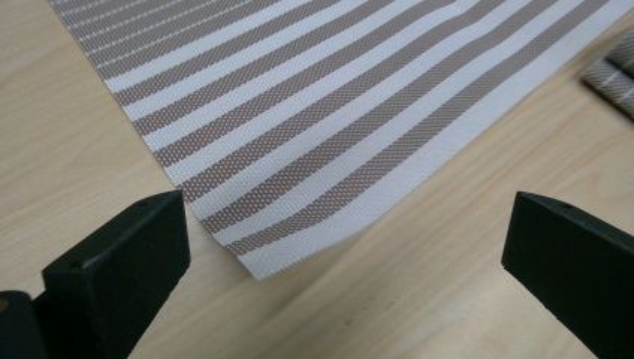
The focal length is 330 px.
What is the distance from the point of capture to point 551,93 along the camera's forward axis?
19.8 cm

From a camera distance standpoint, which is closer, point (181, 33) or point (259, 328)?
point (259, 328)

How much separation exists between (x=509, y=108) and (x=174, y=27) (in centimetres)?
20.8

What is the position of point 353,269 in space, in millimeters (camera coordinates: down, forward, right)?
(40, 144, 16)

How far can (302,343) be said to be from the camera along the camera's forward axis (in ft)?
0.428

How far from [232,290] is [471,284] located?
0.347 feet

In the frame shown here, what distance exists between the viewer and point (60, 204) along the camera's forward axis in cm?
14.7

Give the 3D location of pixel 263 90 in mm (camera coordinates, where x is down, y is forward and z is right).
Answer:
(-50, 182, -30)

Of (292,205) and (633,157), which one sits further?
(633,157)

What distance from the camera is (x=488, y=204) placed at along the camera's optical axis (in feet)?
0.536

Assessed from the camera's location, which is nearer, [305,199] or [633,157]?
[305,199]

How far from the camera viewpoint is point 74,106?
0.556ft

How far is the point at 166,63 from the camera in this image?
186mm

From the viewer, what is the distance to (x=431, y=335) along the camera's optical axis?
0.135 m

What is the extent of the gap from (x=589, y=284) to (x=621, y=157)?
0.544ft

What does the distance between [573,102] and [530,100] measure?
0.028 metres

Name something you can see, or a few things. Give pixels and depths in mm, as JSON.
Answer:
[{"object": "wooden counter", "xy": [66, 135], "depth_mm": 162}]

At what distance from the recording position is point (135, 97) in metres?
0.174
